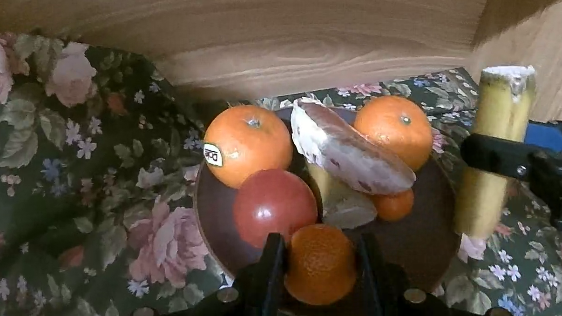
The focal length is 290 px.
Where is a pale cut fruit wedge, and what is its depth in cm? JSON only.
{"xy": [326, 140], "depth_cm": 17.0}
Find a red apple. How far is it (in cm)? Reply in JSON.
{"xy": [271, 201], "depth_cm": 14.7}
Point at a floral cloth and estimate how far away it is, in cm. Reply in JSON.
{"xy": [93, 173], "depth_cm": 15.2}
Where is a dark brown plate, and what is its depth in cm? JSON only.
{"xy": [421, 241], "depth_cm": 19.2}
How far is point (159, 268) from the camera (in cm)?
15.5
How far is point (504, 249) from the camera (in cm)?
19.9
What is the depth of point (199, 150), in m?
0.249
